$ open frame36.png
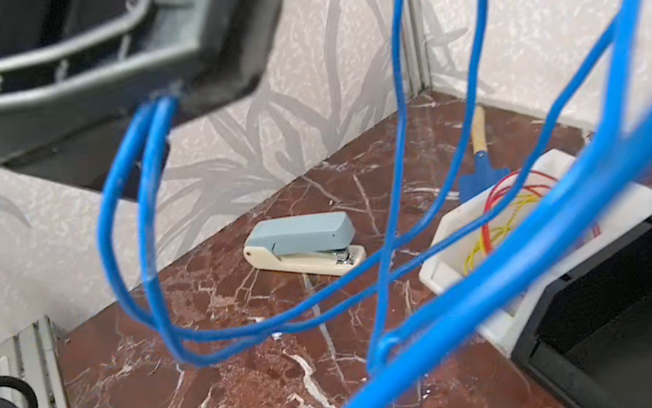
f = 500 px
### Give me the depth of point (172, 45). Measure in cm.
6.7

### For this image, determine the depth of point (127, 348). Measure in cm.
60.2

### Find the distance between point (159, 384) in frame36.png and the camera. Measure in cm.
54.5

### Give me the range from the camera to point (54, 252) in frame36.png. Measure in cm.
67.7

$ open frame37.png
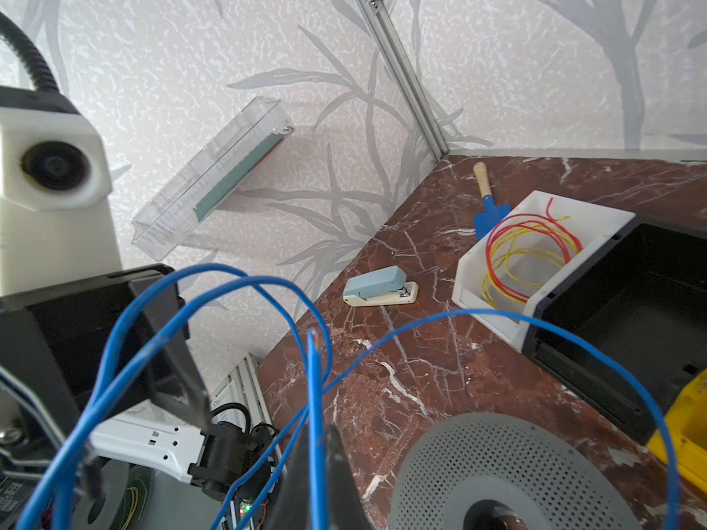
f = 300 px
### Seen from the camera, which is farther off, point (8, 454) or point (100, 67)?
point (100, 67)

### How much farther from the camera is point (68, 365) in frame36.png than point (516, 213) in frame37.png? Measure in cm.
14.0

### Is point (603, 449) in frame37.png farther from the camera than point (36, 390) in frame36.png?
No.

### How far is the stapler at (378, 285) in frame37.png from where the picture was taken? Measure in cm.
56.8

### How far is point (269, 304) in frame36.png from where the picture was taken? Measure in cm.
59.7

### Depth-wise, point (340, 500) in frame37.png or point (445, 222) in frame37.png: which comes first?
point (340, 500) in frame37.png

